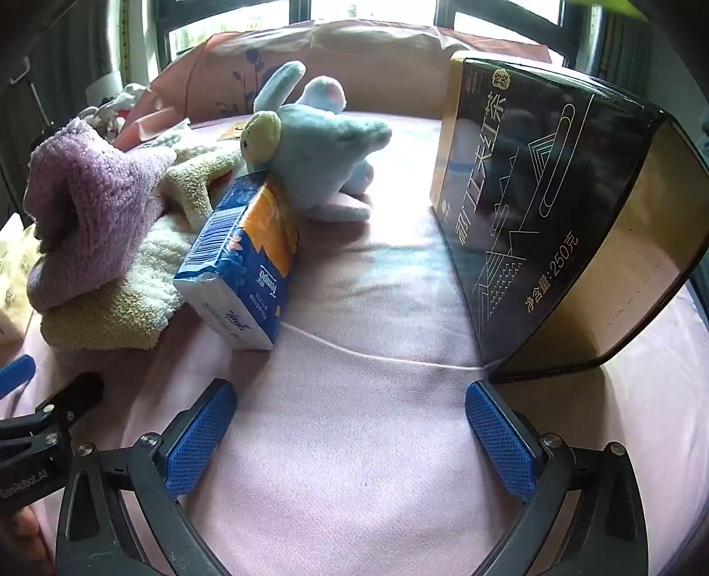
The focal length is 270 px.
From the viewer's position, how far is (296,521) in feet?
0.238

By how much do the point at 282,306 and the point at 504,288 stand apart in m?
0.097

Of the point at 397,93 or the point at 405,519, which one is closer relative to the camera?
the point at 405,519

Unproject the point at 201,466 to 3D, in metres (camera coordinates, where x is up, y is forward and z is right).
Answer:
(-0.056, 0.072, -0.052)

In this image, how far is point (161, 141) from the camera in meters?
0.155

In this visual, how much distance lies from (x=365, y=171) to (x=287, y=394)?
0.505 feet

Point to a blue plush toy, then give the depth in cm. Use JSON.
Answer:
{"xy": [319, 146], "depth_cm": 11.7}

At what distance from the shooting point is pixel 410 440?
94 millimetres

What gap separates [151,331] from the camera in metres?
0.090

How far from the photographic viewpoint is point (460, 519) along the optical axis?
7.2 cm

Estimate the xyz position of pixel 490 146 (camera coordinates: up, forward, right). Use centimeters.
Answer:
(6.6, 9.1, 5.9)

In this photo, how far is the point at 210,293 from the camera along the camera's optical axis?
8.6 centimetres

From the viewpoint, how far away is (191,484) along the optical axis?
63 millimetres

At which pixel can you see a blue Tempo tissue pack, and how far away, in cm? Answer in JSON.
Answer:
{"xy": [243, 270], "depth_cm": 9.2}

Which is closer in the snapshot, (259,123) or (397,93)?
(259,123)

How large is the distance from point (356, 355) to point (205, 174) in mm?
127

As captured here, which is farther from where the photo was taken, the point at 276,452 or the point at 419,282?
the point at 419,282

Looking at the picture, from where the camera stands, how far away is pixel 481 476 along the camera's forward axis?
8.2cm

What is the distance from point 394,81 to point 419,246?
0.409m
